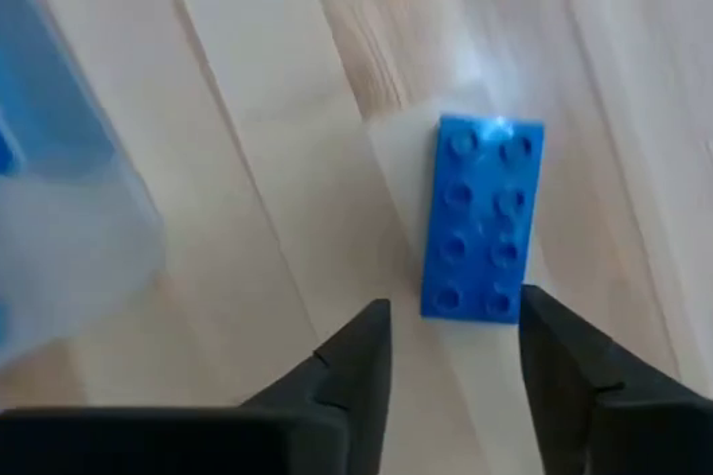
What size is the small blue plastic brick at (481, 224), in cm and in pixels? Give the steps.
Real span ≈ 6.1 cm
Endpoints: (471, 320), (492, 119)
Span in pixels = sqrt((492 - 471)^2 + (320 - 119)^2) = 202 px
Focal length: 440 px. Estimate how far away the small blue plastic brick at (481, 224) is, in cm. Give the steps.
Depth = focal length * real span / span in pixels = 440 * 6.1 / 202 = 13.3 cm
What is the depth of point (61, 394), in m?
0.17
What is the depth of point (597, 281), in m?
0.16
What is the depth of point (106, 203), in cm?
15.9
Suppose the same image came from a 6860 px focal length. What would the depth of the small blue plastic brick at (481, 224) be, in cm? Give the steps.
Depth = focal length * real span / span in pixels = 6860 * 6.1 / 202 = 207.2 cm
